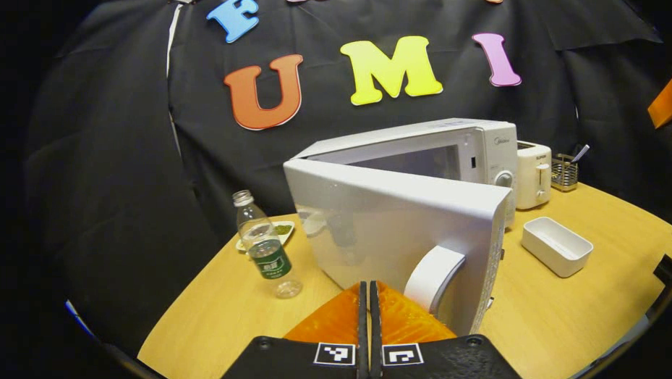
Now determine: point (495, 135) or point (331, 281), which is farther from the camera? Use a full sentence. Of the two, point (495, 135) and point (331, 281), the farther is point (331, 281).
Now determine: point (311, 18) or the plastic bottle seen at (268, 247), which is farther from the camera? Use a full sentence. Of the two, point (311, 18) and the plastic bottle seen at (268, 247), the farther is point (311, 18).
Now determine: point (487, 341) or point (477, 78), which is farther from the camera? Use a full sentence. Of the two, point (487, 341) and point (477, 78), the farther is point (477, 78).
